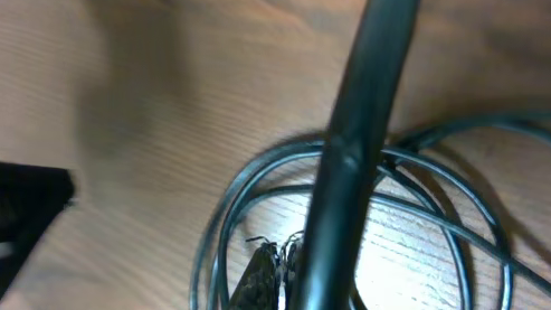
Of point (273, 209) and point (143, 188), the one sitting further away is point (143, 188).
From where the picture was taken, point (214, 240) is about 21.0 cm away.
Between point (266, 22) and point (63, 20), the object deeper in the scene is point (63, 20).
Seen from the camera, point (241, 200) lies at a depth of 19.7 cm.
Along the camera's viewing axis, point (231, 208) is 19.8 cm out.
